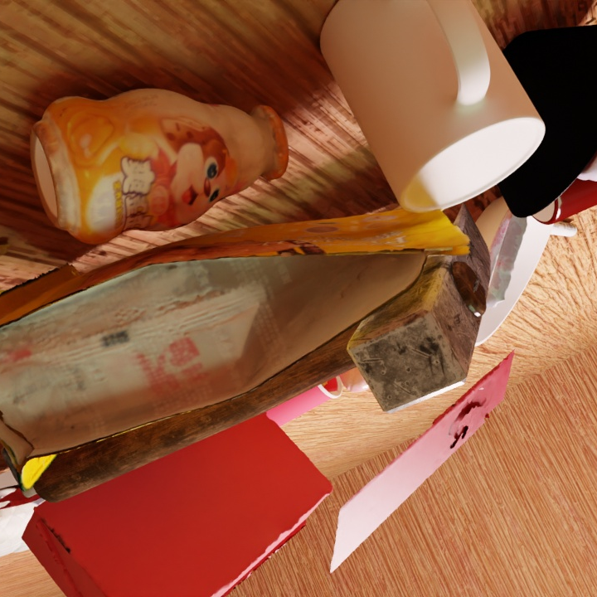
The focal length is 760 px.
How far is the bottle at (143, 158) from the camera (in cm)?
34.2
